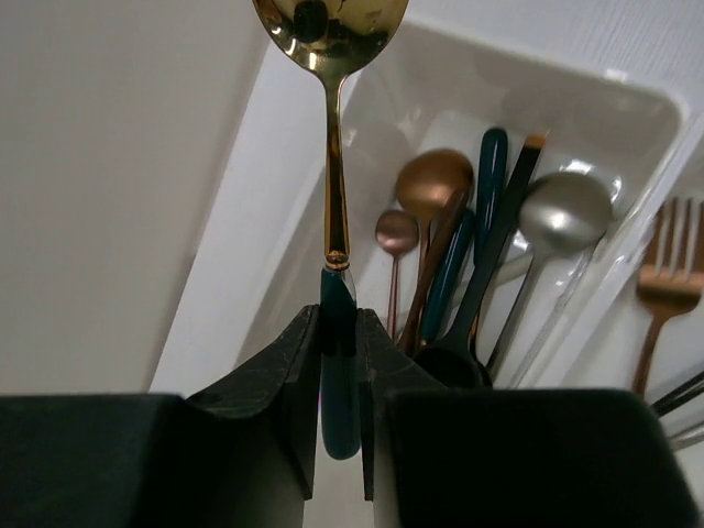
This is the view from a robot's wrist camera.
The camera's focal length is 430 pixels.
Input: From the camera, how far is the spot at (208, 138) (cm)?
Output: The spot at (208, 138) sits about 35.1 cm away.
Input: camera to the spot at (344, 125) distance pls
Use cm.
Output: Close to 21.5 cm.
Input: I want to know how far the spot at (388, 77) is from the camera. Use cm.
Output: Approximately 22.2 cm.
Input: Would you say the spot at (637, 134) is behind the spot at (202, 89), depth-wise, from the camera's view? Yes or no?
Output: No
